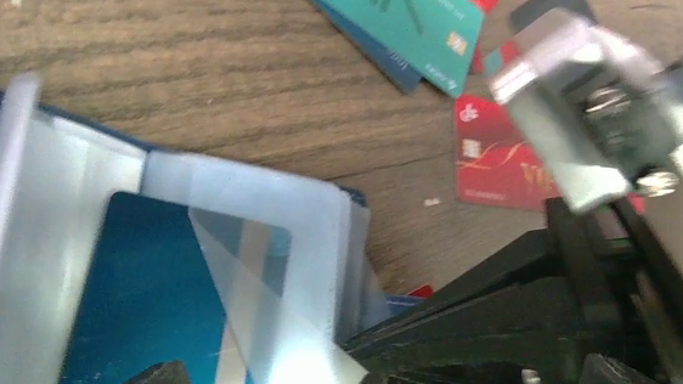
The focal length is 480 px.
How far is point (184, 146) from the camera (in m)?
0.156
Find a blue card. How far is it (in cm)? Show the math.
Position in the image: (150, 309)
Edge pixels: (75, 326), (247, 372)
Size in the image = sqrt((247 - 75)^2 + (372 - 326)^2) = 178 px
Actual size: about 4.8 cm
Depth = focal length * actual size / size in the image = 480 * 4.8 / 178 = 12.9 cm
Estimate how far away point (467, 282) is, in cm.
14.9
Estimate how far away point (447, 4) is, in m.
0.230
